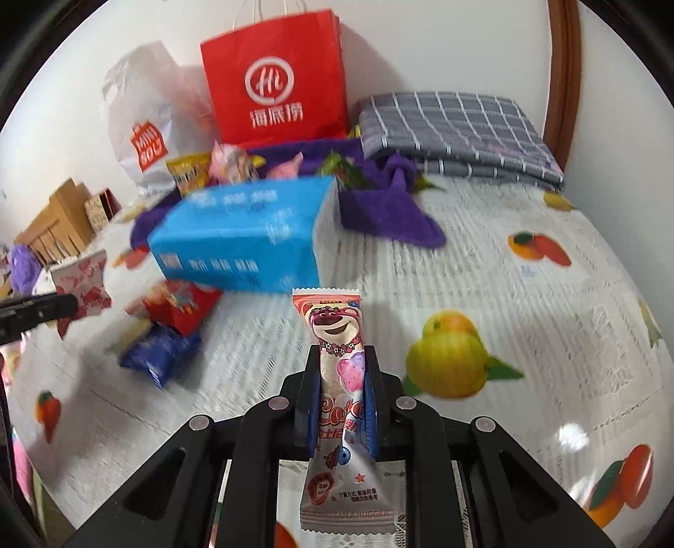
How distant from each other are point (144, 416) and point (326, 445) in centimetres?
14.1

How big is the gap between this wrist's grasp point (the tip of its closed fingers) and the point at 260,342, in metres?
0.068

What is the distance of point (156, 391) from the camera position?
0.451 ft

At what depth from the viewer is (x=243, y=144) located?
0.399m

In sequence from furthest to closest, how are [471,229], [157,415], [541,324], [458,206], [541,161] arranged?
[541,161], [458,206], [471,229], [541,324], [157,415]

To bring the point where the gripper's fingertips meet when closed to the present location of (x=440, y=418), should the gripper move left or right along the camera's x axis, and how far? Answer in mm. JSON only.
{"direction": "right", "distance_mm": 29}

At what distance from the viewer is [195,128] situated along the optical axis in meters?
0.363

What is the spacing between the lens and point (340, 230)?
8.96 inches

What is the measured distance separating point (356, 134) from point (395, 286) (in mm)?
321

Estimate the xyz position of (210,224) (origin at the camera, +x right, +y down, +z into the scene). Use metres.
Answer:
(-0.098, -0.047, 0.171)

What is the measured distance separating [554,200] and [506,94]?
0.285 m

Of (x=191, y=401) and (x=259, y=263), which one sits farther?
(x=259, y=263)

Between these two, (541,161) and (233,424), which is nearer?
(233,424)

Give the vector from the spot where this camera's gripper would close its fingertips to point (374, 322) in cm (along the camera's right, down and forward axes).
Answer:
(2.0, -1.3, 4.2)

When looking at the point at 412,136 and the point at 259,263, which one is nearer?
the point at 259,263

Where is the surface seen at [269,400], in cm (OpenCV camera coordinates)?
(-2.5, 3.8, 8.0)

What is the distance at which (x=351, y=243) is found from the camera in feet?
0.760

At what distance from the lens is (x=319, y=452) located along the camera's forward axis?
0.259 ft

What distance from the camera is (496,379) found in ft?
0.428

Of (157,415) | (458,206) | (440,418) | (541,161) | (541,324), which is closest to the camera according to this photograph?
(440,418)

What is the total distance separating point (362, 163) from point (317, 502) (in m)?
0.366

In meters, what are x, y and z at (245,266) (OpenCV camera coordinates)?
(-0.070, -0.015, 0.179)

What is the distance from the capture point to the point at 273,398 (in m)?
0.080

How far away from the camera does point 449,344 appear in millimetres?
153

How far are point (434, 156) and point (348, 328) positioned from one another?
29.7cm

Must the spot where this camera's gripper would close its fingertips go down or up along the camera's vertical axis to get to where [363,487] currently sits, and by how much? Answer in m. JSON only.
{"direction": "down", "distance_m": 0.030}

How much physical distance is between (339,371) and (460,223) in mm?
214
